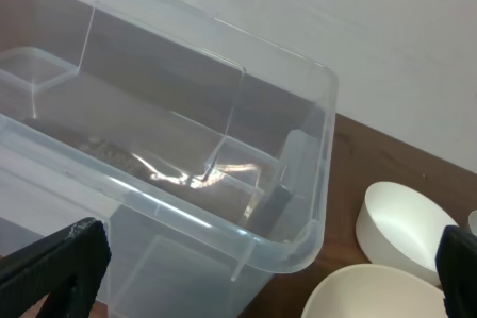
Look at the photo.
1. Which way to the cream bowl near [377, 295] from the tool tip, left or right? Answer in a sentence.
In this image, the cream bowl near [377, 295] sits on the gripper's right.
2. Determine the vertical component, in the gripper camera image, of the cream bowl near [377, 295]'s offset from the gripper's pointing line. (in centimetres) A rough figure will do. Answer in a sentence.
In the eye-in-hand camera, the up/down gap between the gripper's aim and the cream bowl near [377, 295] is 15 cm down.
3. Estimate depth: the cream bowl near [377, 295]. (in centimetres) A rough figure will do. Answer in a sentence.
The z-distance from the camera to the cream bowl near [377, 295] is 26 cm.
